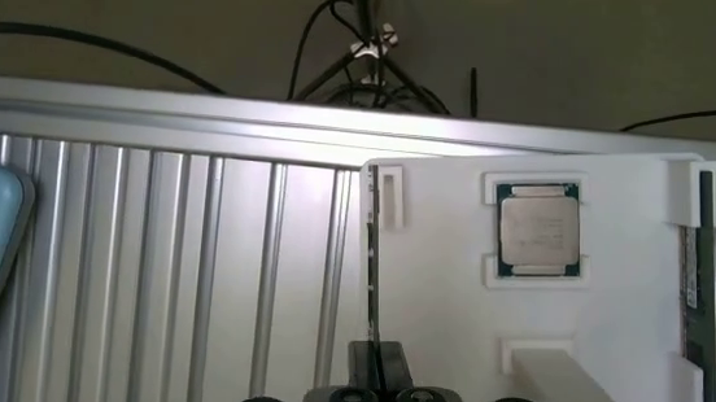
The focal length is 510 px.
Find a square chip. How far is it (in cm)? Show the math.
Pixel: (537, 213)
Edges: (538, 183), (538, 275)
Span in the image = 275 - 183 = 92 px
True span ~ 5.2 cm
Depth = focal length * true span / span in the image = 510 * 5.2 / 92 = 28.8 cm
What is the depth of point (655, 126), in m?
1.12
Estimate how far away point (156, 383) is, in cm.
32.1
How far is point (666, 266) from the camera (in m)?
0.29
